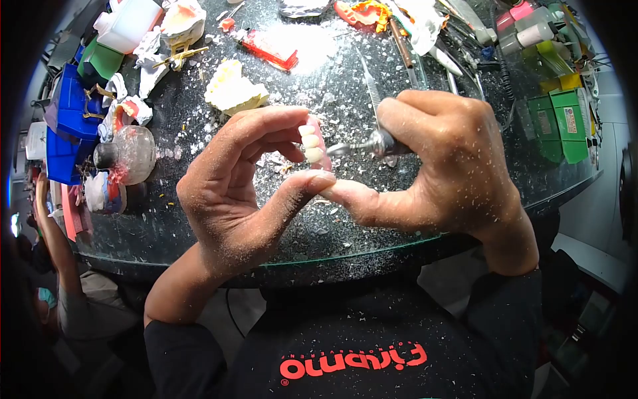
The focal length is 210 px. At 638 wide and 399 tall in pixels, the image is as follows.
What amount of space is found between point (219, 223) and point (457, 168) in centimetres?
13.1

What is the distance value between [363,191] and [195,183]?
0.293 feet

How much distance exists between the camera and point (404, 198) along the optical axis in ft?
0.36

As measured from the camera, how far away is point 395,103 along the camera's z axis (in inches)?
4.16

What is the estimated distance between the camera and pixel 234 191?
0.14m

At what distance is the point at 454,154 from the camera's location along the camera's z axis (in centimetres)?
8.2

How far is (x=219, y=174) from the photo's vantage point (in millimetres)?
98

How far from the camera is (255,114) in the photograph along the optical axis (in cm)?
9.8

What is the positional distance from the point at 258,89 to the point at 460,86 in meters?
0.24

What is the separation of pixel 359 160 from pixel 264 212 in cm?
12.2

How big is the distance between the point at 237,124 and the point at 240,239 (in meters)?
0.07

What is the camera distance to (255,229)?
0.11 m

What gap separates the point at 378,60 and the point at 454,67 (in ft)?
0.31

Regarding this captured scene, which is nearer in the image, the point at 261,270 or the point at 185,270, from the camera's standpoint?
the point at 185,270

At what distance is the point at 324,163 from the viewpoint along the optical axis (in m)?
0.11

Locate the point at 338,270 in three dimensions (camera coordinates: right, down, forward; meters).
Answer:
(0.016, 0.086, 0.223)

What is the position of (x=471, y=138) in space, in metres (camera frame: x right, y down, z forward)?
(0.073, -0.028, 0.079)

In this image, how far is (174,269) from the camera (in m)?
0.16

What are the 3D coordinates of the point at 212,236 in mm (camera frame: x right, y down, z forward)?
(-67, 25, 107)
